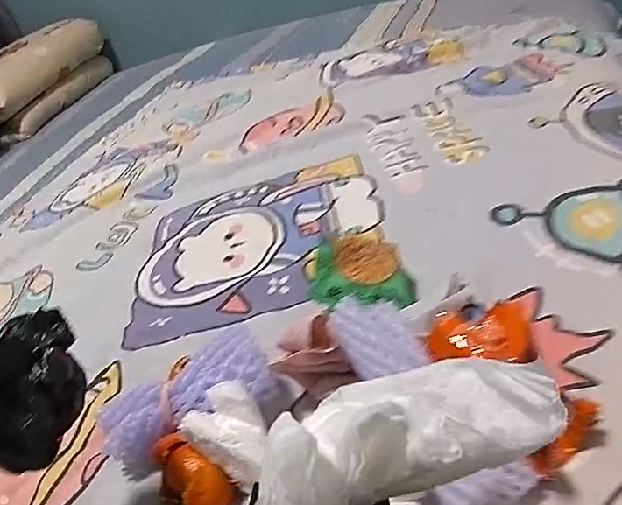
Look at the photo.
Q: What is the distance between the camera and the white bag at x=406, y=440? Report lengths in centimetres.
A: It's roughly 10.9 centimeters from the lens.
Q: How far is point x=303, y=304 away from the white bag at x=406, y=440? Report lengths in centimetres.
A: I'd say 32.6 centimeters.
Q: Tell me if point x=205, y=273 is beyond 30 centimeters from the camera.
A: yes
